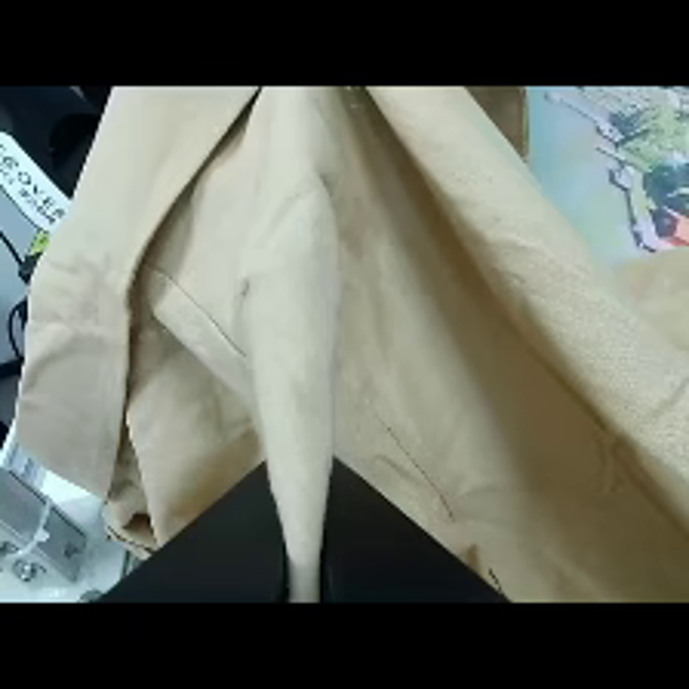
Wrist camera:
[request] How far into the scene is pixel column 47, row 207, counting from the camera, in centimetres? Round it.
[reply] 60 cm
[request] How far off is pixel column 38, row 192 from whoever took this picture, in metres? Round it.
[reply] 0.59 m
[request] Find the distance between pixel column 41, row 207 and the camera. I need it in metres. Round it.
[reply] 0.60 m
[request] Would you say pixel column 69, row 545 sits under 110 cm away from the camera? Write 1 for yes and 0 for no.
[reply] 1
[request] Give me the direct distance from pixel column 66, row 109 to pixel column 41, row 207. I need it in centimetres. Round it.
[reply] 8 cm
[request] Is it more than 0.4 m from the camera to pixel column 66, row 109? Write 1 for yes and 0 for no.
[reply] 1
